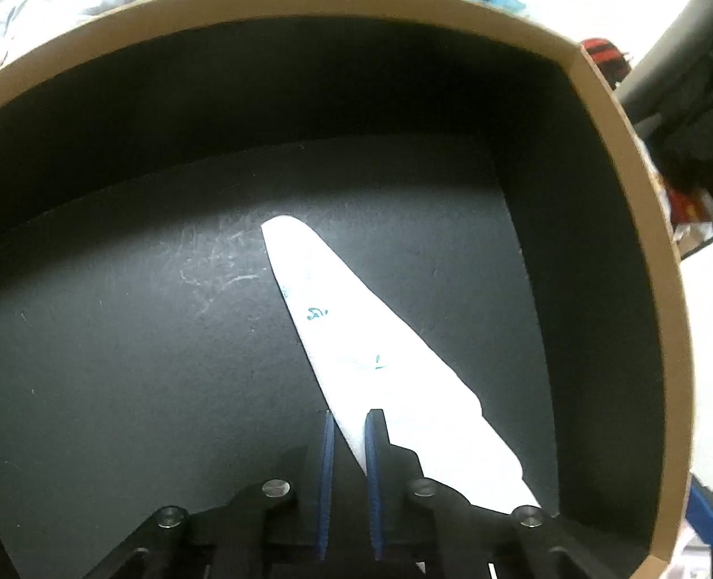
Please report the distance between the lens and the white cloth at (373,359). Tell me briefly. Answer: Its depth is about 0.154 m.
the depth at pixel (355,164)? Tell me briefly. Answer: About 0.178 m.
Say the depth of pixel (324,264). Tell me briefly. Answer: It's about 0.164 m away.
